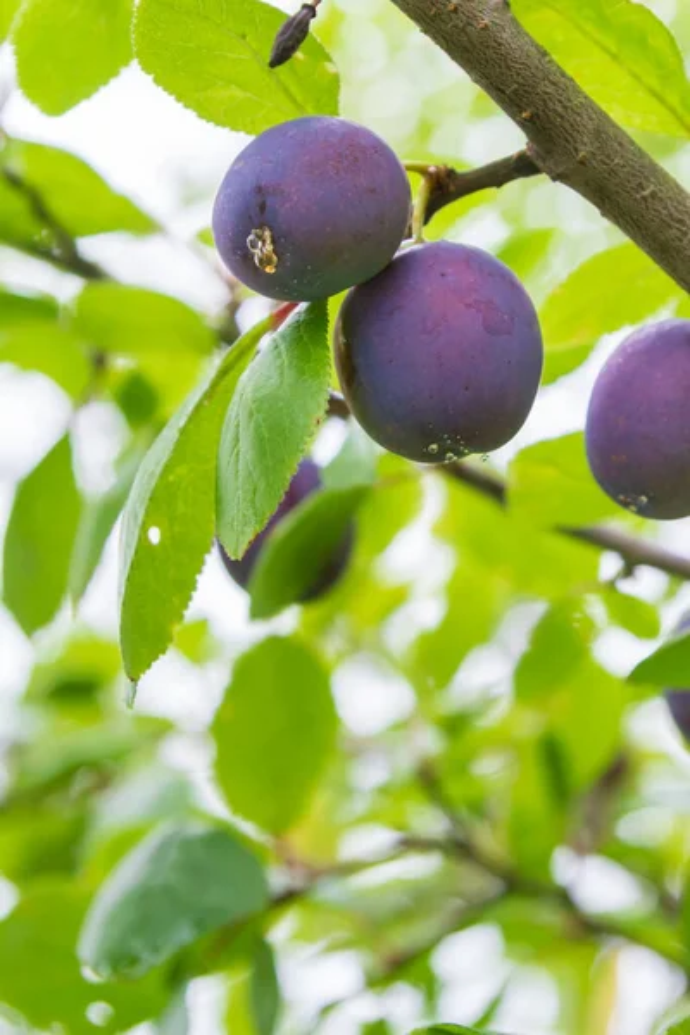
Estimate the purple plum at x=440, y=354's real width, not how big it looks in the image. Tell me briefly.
Maybe 4 centimetres.
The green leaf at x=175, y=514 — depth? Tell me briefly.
Maybe 38 centimetres.
